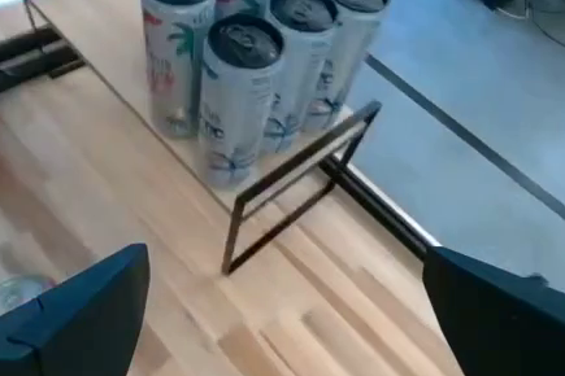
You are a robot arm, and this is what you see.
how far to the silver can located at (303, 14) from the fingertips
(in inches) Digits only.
10.2

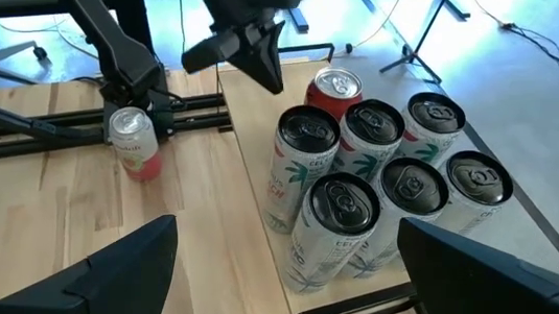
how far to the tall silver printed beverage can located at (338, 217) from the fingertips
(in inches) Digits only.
5.6

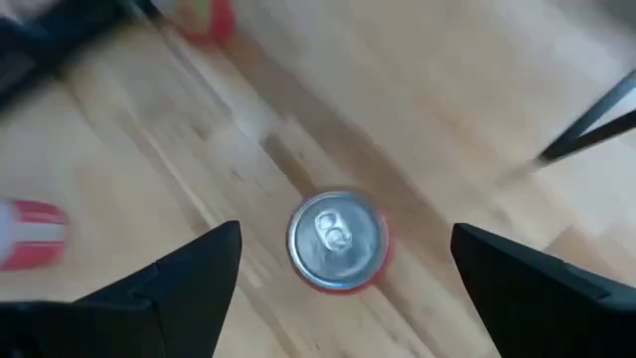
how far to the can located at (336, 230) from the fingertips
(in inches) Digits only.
3.2

